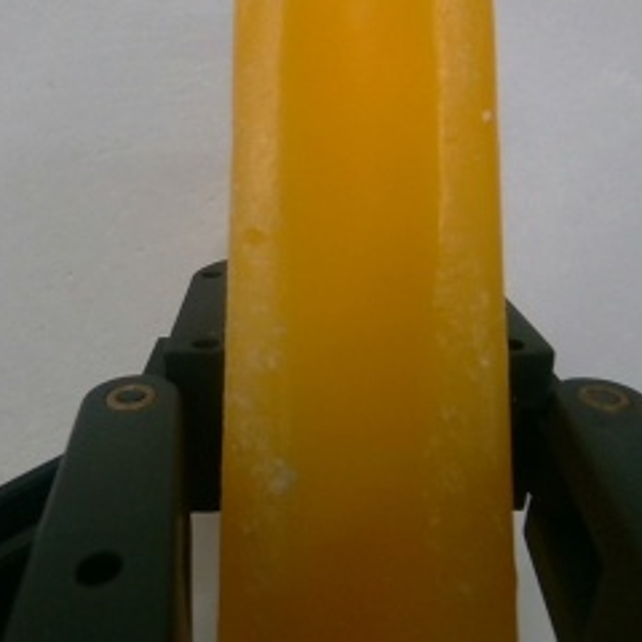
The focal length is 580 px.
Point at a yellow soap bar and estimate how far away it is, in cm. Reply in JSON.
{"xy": [370, 547], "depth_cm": 6.7}
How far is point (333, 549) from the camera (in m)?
0.067
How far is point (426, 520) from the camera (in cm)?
6.8
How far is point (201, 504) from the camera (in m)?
0.086
